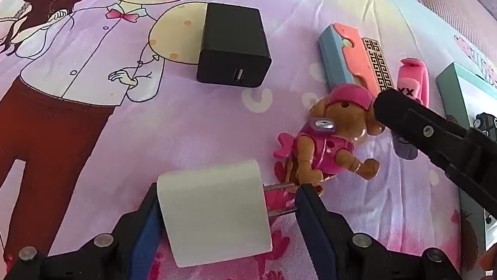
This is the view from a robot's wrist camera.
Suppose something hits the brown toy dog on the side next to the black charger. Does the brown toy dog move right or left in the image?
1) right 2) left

1) right

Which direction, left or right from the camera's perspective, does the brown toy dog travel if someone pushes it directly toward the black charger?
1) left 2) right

1) left

